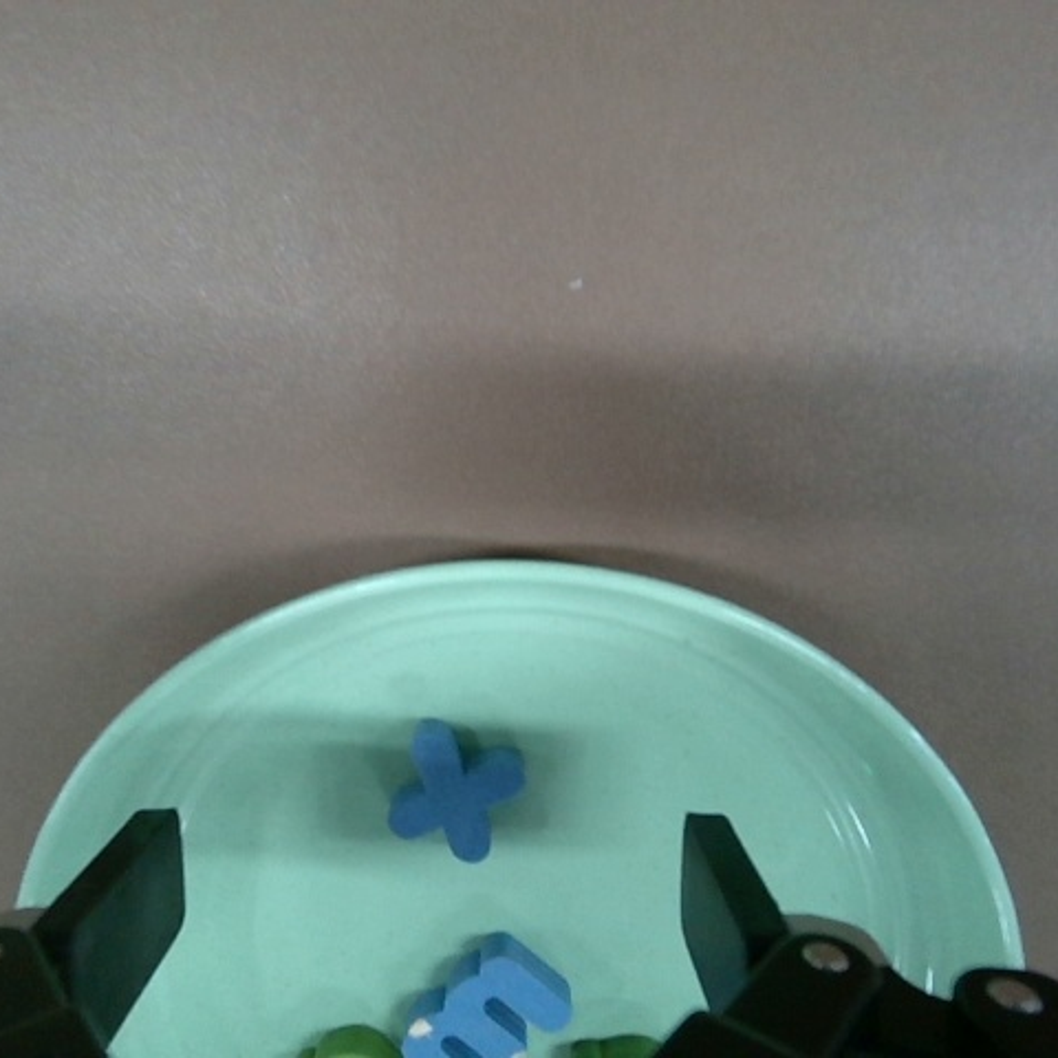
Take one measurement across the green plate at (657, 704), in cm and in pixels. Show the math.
Real size ≈ 16.9 cm
Opposite edges: (23, 886), (921, 738)
Size in pixels = √((921 − 23)² + (886 − 738)²) = 910 px
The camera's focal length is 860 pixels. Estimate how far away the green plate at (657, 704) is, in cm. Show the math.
Distance from the camera = focal length × real size ÷ size in pixels = 860 × 16.9 ÷ 910 = 16.0 cm
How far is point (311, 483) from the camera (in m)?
0.174
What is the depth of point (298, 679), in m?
0.173
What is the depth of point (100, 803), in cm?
16.5
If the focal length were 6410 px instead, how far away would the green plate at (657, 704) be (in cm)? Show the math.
Distance from the camera = focal length × real size ÷ size in pixels = 6410 × 16.9 ÷ 910 = 119.0 cm
